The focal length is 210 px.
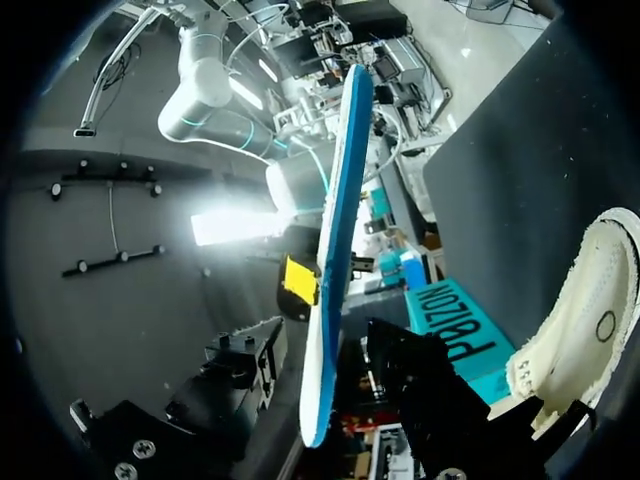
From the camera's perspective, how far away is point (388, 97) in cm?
180.1

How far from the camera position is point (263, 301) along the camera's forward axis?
11.692 feet

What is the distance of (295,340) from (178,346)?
9.046 feet

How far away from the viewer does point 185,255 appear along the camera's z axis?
7.194 ft

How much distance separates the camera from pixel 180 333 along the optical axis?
6.181 feet

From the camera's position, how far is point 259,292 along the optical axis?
138.38 inches

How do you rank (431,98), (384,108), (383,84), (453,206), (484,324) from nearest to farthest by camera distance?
(484,324) → (453,206) → (431,98) → (383,84) → (384,108)

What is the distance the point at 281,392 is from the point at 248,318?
5.557 ft

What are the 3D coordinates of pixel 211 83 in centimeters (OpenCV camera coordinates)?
(-23.5, -33.2, 28.5)

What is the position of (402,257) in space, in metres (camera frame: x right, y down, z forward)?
(0.623, 0.091, 1.663)

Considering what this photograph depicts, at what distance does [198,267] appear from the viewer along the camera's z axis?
2365 millimetres

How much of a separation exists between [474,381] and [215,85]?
70.3 cm

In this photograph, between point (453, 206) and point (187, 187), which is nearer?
point (453, 206)

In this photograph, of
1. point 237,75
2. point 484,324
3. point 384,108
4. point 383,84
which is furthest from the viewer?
point 237,75

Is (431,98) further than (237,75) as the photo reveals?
No

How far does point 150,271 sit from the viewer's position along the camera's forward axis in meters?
1.685

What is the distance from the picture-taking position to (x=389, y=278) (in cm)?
195.9

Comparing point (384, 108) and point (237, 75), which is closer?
point (384, 108)

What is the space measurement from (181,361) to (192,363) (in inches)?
6.67

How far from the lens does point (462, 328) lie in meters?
0.333

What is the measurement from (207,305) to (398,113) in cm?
366.5

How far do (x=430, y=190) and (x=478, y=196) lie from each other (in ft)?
0.984

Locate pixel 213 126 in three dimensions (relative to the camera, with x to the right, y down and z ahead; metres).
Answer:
(-0.258, -0.273, 0.374)
